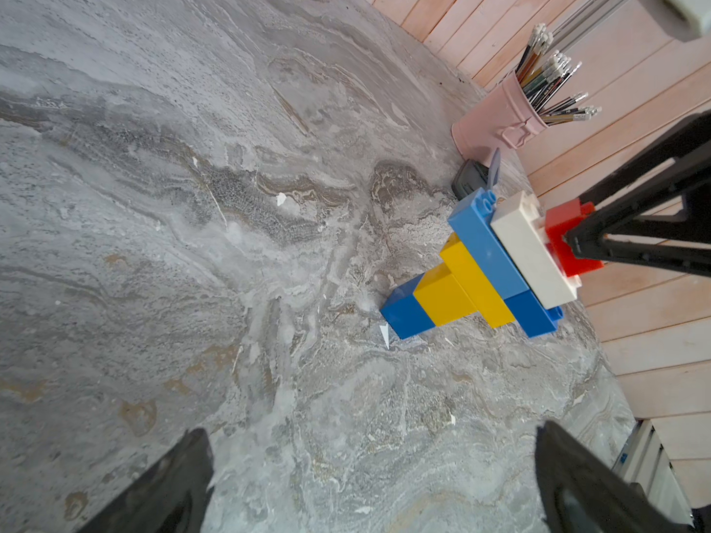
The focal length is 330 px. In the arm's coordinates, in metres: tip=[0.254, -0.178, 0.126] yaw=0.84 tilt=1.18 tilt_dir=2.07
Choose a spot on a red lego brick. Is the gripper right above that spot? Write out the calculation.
Red lego brick: at (566, 214)
Where the gripper would land: (236, 459)
Error right in the image ≈ 0.109 m
Error up in the image ≈ 0.107 m
Image right, in the arm's axes = (cos(yaw), sin(yaw)) = (cos(0.84), sin(0.84)) = (0.667, 0.745)
Image up, in the arm's axes = (-sin(yaw), cos(yaw)) = (-0.745, 0.667)
Move = error right × image right + error up × image up = 0.109 × (0.667, 0.745) + 0.107 × (-0.745, 0.667) = (-0.007, 0.153) m
Target = tip + move = (0.254, -0.178) + (-0.007, 0.153) = (0.247, -0.025) m
Distance to move = √((-0.007)² + 0.153²) = 0.153 m
Lined up (within 0.02 m)? 0.153 ≥ 0.02, so no
